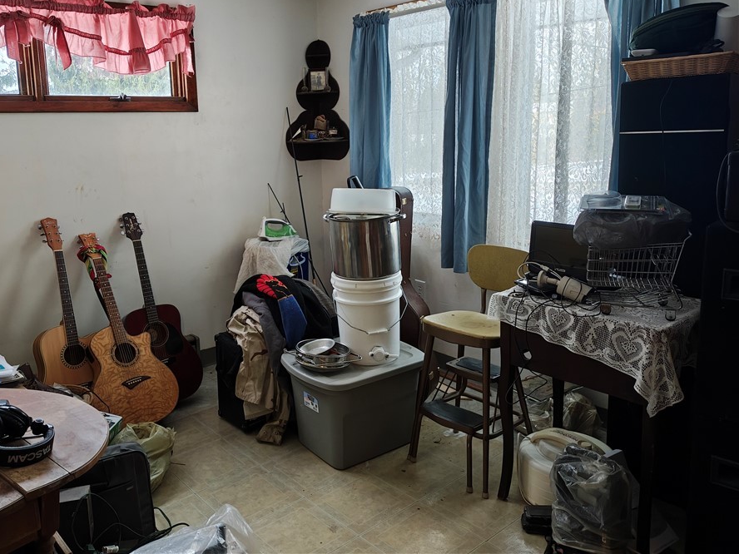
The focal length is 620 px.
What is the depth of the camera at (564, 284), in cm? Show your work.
Opposite edges: (537, 276), (588, 296)
True size ≈ 19.1 cm
Size in pixels = √((588 − 537)² + (296 − 276)²) = 55 px
Distance = focal length × true size ÷ size in pixels = 620 × 19.1 ÷ 55 = 215.3 cm
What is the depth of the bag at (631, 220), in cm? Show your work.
Opposite edges: (575, 220), (689, 230)
True size ≈ 38.1 cm
Size in pixels = √((689 − 575)² + (230 − 220)²) = 114 px
Distance = focal length × true size ÷ size in pixels = 620 × 38.1 ÷ 114 = 207.2 cm
